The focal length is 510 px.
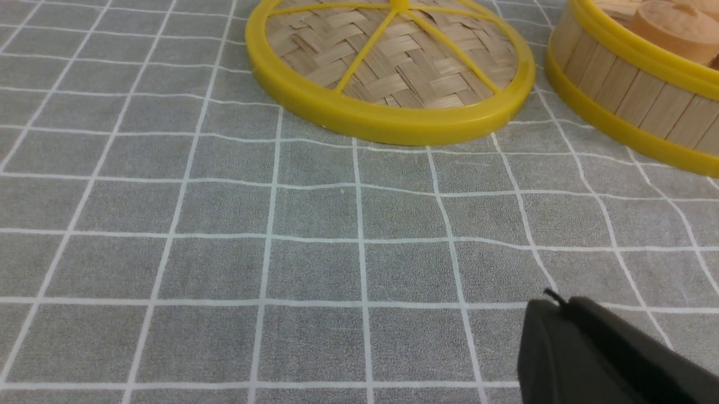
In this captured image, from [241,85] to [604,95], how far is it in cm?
25.0

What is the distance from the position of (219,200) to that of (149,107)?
9.4cm

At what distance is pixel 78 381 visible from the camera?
0.19 meters

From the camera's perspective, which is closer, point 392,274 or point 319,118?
point 392,274

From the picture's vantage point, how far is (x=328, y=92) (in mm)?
320

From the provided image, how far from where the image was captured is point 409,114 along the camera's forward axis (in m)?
0.32

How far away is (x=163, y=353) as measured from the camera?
206 millimetres

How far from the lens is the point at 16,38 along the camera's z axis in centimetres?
35.3

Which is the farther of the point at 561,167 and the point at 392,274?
the point at 561,167

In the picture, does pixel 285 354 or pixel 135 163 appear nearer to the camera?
pixel 285 354

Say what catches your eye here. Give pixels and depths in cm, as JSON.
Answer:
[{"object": "lid", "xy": [393, 60], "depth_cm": 33.9}]

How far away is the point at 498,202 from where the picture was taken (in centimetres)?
29.3

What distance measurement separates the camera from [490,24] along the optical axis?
40.3 centimetres

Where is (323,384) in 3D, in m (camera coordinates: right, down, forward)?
(-0.015, 0.071, 0.205)

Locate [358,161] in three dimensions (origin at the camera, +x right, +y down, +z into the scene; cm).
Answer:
(-0.2, -2.8, 30.4)

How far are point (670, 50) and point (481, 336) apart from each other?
0.805ft

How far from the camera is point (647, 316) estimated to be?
0.817 feet

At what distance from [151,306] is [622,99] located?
0.32 meters
